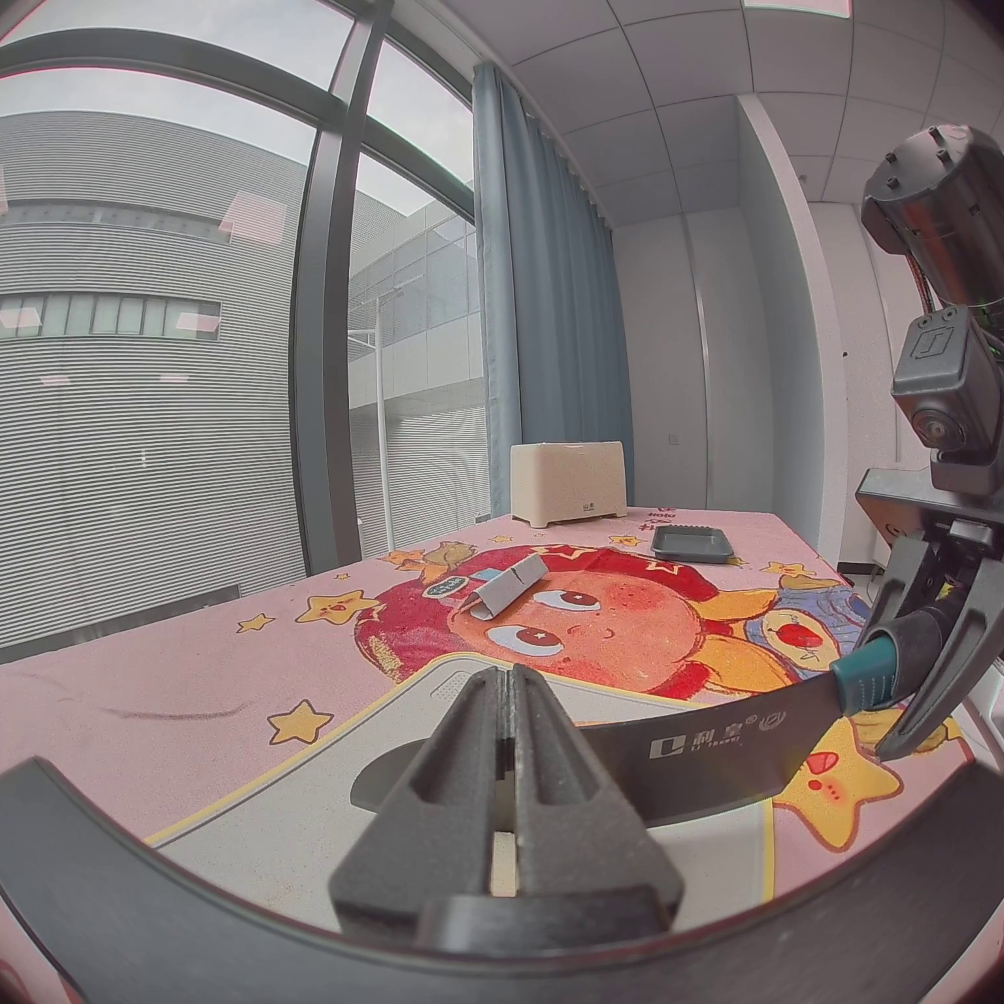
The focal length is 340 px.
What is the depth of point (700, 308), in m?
2.166
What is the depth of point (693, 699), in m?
0.160
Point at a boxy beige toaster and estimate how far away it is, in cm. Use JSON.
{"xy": [562, 482], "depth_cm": 64.7}
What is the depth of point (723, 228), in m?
1.914
